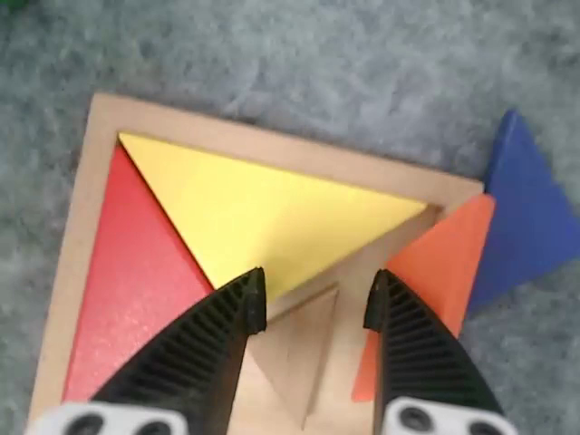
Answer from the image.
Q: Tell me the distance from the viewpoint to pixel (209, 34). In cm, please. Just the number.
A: 13.3
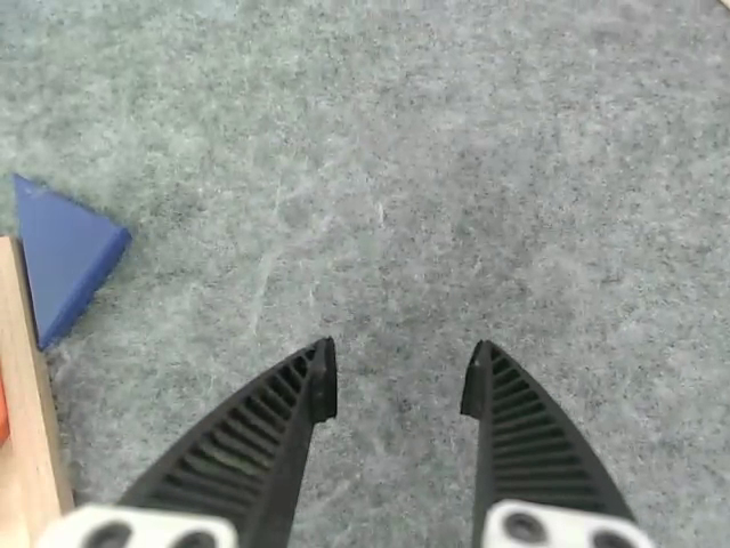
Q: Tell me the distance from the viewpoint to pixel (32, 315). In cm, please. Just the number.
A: 17.5
